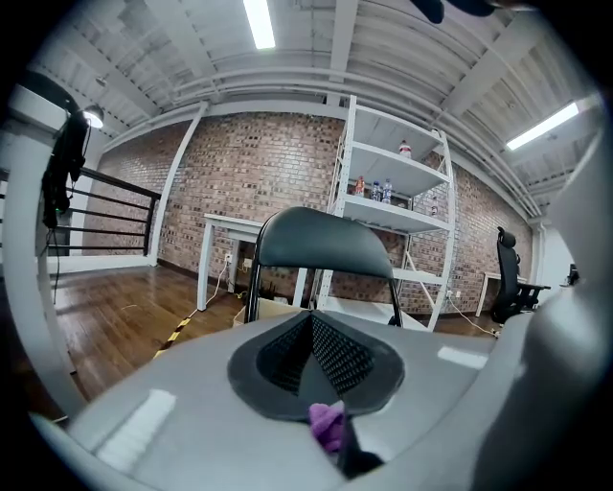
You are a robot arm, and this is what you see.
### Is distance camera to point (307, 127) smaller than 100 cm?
Nope.

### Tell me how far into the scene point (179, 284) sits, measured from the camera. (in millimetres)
~1235 mm.

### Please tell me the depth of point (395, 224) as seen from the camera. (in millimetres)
~1241 mm.

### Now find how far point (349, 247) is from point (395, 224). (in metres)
~1.093 m.

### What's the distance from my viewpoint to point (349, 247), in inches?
~16.7 in.

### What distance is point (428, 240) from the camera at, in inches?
~59.4 in.

